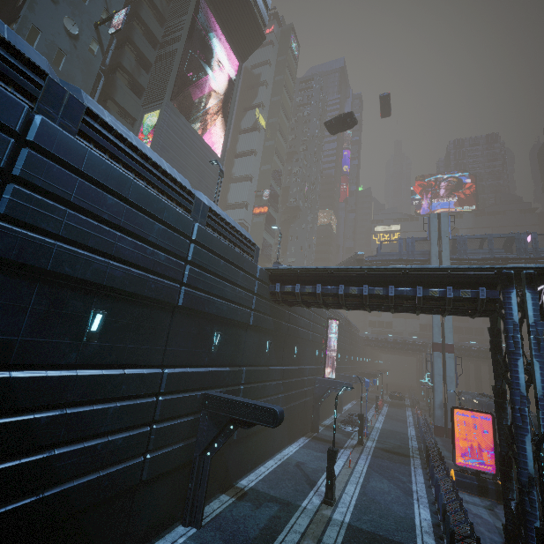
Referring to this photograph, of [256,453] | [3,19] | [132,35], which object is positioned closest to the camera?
[256,453]

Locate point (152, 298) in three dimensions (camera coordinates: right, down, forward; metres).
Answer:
(-4.18, 0.93, 9.90)

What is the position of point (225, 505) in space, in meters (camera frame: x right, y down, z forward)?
(-2.14, 10.70, 12.90)

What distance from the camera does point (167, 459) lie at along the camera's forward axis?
34.5ft

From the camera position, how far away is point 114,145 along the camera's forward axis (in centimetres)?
934

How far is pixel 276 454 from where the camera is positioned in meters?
20.0

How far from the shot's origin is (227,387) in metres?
14.3

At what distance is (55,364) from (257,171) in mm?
56446

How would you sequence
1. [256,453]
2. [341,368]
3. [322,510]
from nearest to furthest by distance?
[322,510], [256,453], [341,368]

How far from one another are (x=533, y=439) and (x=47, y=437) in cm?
1845

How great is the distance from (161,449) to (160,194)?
9.48 metres

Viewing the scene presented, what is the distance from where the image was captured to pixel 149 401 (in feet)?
32.0

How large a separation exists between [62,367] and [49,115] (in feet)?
21.9

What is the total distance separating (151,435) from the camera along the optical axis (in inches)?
390

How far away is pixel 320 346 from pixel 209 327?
66.6ft

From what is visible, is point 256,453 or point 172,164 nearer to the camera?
point 256,453

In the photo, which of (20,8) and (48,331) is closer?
(48,331)

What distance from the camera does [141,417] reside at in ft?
31.0

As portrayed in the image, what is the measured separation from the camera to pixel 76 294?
7.76 m

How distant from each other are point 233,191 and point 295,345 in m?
41.2

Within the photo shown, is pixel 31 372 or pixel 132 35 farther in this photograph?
pixel 132 35

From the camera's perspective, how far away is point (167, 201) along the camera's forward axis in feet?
36.4

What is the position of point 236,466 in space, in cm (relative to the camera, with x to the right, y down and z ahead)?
(-191, 1056, 1527)
